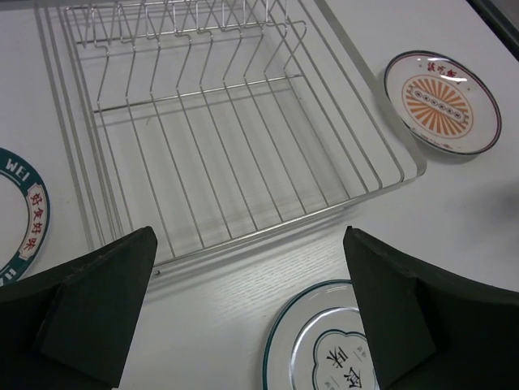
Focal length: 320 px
<question>How far are the gripper fingertips from the rack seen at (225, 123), in inches?</question>
<answer>11.2</answer>
